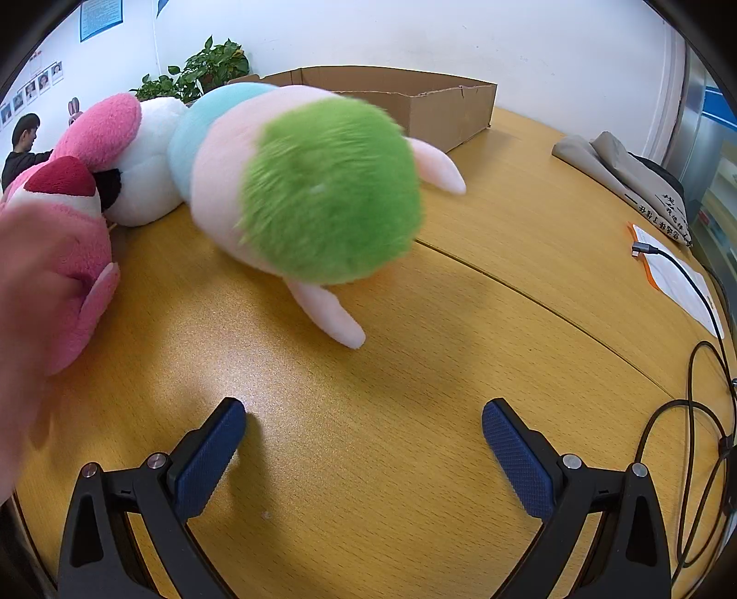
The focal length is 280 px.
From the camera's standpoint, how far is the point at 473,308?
0.136 m

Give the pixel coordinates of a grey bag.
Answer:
(627,175)

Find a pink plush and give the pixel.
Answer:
(88, 194)

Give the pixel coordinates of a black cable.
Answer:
(691,415)

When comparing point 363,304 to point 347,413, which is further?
point 363,304

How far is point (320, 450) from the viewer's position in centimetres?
9.7

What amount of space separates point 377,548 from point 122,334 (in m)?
0.179

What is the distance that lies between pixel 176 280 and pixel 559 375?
0.746 feet

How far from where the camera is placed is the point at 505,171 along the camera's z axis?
246 mm

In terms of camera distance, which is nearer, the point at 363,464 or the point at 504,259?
the point at 363,464

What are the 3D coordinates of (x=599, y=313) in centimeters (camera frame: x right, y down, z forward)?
(15.0, -0.3, 13.3)

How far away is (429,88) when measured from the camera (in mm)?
334

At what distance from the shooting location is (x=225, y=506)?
0.268 ft

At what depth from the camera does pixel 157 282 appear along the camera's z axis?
0.500 ft

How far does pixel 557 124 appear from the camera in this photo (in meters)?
0.491

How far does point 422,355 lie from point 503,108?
83.0 cm

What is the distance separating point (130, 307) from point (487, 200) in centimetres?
28.0

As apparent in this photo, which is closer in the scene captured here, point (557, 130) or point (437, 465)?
point (437, 465)

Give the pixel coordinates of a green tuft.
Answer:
(323, 194)

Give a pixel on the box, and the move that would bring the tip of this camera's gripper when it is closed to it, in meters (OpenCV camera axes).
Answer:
[438, 111], offset (0.064, -0.216, 0.062)

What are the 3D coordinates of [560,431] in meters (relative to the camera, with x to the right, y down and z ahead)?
(0.088, 0.051, 0.096)

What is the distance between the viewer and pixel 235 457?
0.094 m
